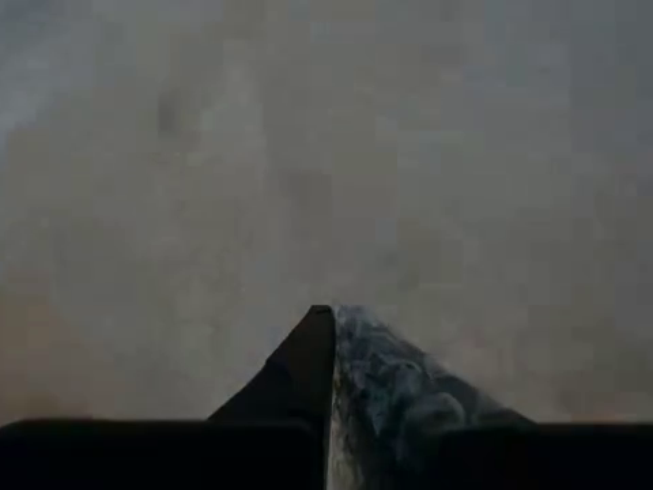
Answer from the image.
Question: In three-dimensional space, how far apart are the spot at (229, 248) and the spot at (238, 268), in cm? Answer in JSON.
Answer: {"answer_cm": 0.9}

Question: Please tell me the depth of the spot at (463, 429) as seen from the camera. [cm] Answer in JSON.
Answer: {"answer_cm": 4.6}

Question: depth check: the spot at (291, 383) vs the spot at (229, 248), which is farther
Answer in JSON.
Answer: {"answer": "spot at (229, 248)"}

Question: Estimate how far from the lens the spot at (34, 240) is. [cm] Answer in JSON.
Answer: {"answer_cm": 17.5}

